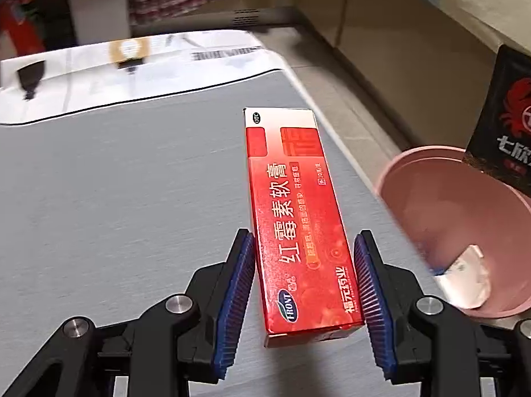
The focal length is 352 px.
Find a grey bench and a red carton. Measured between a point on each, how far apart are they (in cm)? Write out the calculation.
Grey bench: pixel (80, 208), depth ≈ 27.4 cm
Red carton: pixel (298, 226), depth ≈ 12.6 cm
Offset across the image ≈ 21.0 cm
Depth offset = 27.4 − 12.6 = 14.8 cm
Total distance = √(offset across the image² + depth offset²) = √(21.0² + 14.8²) = 25.7 cm
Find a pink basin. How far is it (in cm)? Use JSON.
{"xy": [523, 253], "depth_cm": 39.7}
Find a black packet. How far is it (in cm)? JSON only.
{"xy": [529, 129], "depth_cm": 18.9}
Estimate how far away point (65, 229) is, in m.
0.254
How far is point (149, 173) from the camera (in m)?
0.318
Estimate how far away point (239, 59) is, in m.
0.483
